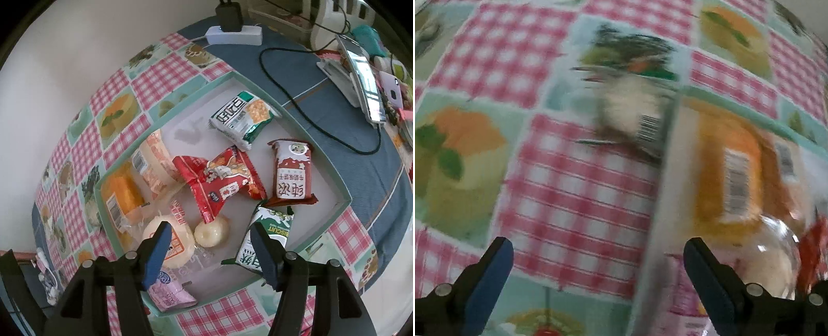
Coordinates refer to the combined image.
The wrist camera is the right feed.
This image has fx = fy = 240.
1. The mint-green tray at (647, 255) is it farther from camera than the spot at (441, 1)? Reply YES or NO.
NO
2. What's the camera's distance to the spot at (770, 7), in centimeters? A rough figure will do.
28
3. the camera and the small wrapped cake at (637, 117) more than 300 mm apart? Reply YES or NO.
NO
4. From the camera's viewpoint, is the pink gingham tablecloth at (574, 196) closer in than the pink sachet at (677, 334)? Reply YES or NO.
NO
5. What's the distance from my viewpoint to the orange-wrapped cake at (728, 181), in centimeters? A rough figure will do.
16
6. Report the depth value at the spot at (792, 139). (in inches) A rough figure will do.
8
